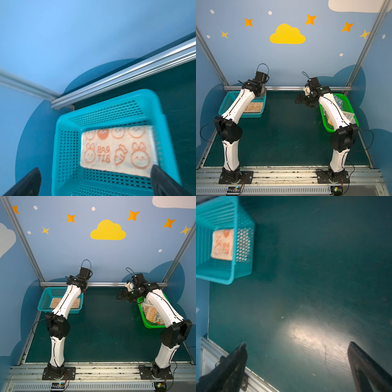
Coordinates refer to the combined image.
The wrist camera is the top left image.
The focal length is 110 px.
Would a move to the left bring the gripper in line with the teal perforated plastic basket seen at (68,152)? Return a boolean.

true

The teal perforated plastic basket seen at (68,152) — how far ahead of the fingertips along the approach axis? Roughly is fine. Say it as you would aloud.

twenty-three centimetres

